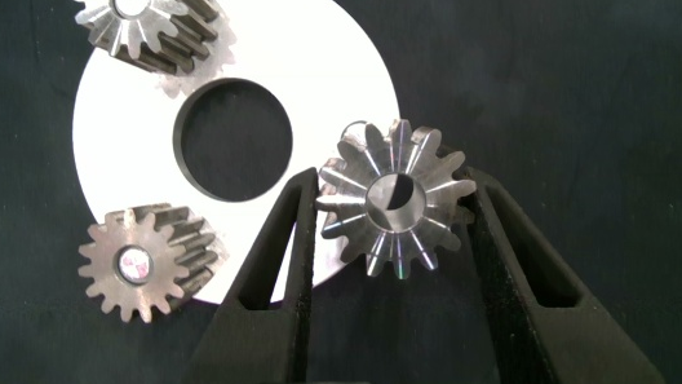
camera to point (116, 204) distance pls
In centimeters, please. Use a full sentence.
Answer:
Seen from the camera, point (116, 204) lies at a depth of 18.3 centimeters.
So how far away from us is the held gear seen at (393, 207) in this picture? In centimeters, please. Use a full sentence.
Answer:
The camera depth at the held gear seen at (393, 207) is 11.1 centimeters.
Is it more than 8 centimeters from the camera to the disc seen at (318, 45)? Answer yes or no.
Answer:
Yes
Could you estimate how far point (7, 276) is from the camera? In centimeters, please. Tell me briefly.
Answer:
Measured from the camera, point (7, 276) is 19.4 centimeters away.
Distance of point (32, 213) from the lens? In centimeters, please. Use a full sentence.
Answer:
Seen from the camera, point (32, 213) lies at a depth of 19.1 centimeters.
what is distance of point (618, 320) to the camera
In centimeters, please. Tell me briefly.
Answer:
The image puts point (618, 320) at a depth of 17.2 centimeters.
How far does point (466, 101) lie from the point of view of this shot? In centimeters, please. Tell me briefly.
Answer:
The distance between the lens and point (466, 101) is 17.1 centimeters.
